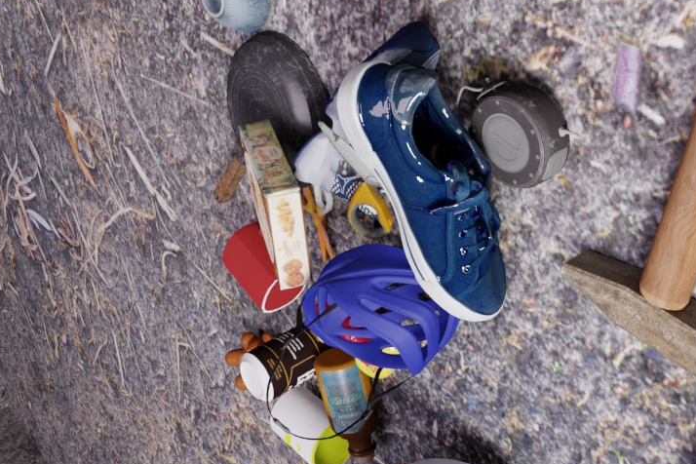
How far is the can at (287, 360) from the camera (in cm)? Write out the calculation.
Edge pixels: (245, 386), (317, 337)
Real size across the view ≈ 11.9 cm
Size in the image = sqrt((317 - 245)^2 + (386 - 337)^2) = 87 px
Focal length ≈ 890 px
Distance = focal length * real size / size in the image = 890 * 11.9 / 87 = 121.7 cm
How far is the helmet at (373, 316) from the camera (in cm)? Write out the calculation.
Edge pixels: (311, 286), (455, 332)
Real size across the view ≈ 16.4 cm
Size in the image = sqrt((455 - 311)^2 + (332 - 286)^2) = 151 px
Distance = focal length * real size / size in the image = 890 * 16.4 / 151 = 96.7 cm
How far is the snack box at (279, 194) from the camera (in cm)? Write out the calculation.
Edge pixels: (261, 120), (296, 288)
Real size across the view ≈ 20.0 cm
Size in the image = sqrt((296 - 261)^2 + (288 - 120)^2) = 172 px
Distance = focal length * real size / size in the image = 890 * 20.0 / 172 = 103.5 cm
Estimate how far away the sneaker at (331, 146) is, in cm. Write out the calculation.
Edge pixels: (416, 21), (358, 234)
Real size across the view ≈ 22.7 cm
Size in the image = sqrt((416 - 358)^2 + (234 - 21)^2) = 221 px
Distance = focal length * real size / size in the image = 890 * 22.7 / 221 = 91.4 cm
